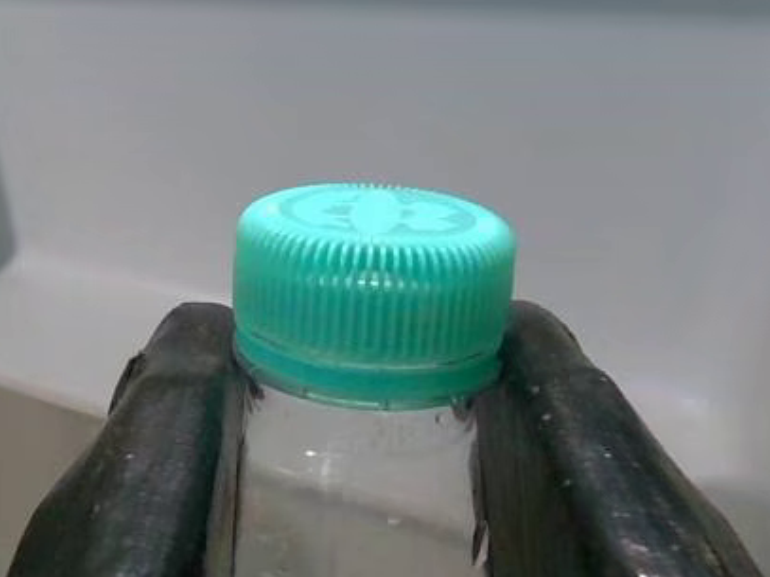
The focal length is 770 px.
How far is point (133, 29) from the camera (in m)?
0.261
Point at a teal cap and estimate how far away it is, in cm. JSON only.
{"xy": [373, 290], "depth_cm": 7.1}
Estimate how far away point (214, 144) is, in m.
0.267
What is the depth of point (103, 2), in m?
0.262
